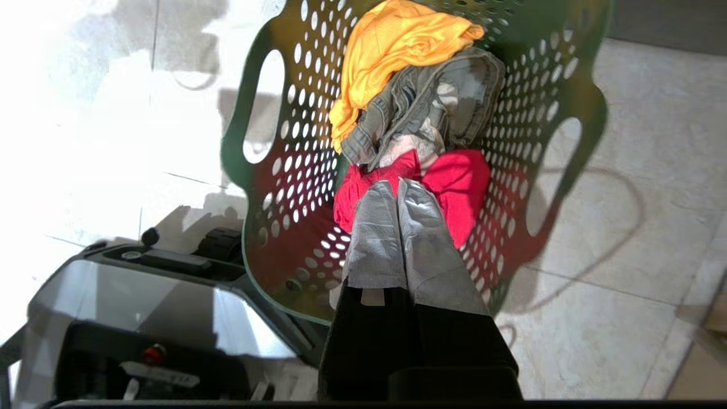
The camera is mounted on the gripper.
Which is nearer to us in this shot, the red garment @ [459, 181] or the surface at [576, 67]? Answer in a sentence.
Looking at the red garment @ [459, 181] and the surface at [576, 67], what sits nearer the lens is the surface at [576, 67].

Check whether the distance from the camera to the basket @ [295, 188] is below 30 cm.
No

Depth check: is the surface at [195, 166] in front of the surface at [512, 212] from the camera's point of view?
No

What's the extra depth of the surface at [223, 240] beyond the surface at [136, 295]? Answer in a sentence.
From the viewpoint, the surface at [223, 240] is farther than the surface at [136, 295] by approximately 14.5 cm.

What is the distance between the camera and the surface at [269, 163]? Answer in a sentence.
From the viewpoint of this photo, the surface at [269, 163] is 37.1 cm away.

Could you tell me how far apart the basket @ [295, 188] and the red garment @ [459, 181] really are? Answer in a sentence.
The direct distance between the basket @ [295, 188] and the red garment @ [459, 181] works out to 22.4 cm.

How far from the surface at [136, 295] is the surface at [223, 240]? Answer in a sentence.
The vector from the surface at [223, 240] to the surface at [136, 295] has a length of 16.6 cm.

